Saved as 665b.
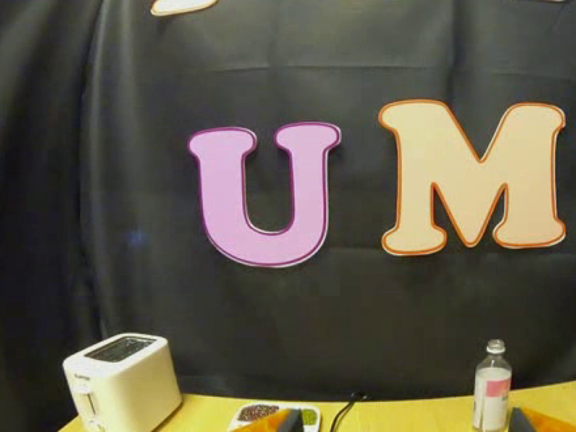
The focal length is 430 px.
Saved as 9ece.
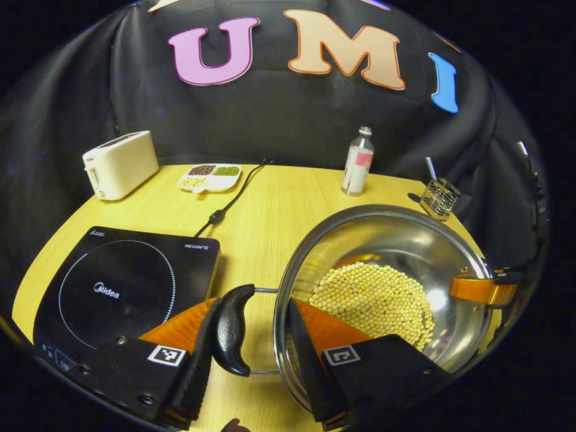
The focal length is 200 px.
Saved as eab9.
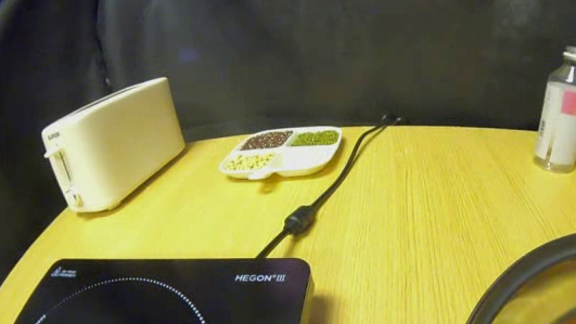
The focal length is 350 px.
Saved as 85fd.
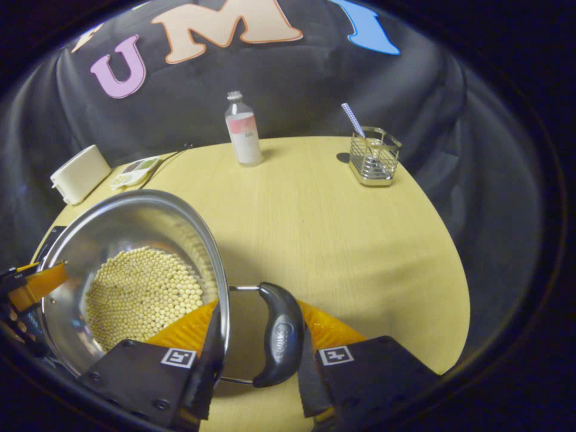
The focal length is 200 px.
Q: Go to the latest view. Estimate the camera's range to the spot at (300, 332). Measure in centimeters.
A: 9.0 centimetres
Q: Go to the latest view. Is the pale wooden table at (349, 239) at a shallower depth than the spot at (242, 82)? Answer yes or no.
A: yes
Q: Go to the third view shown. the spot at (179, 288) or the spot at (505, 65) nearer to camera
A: the spot at (179, 288)
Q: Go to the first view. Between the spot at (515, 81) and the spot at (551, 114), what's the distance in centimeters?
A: 9.7 centimetres
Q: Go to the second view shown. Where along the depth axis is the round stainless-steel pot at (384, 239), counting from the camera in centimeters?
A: 20.5 centimetres
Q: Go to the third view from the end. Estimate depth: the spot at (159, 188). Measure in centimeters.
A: 43.3 centimetres
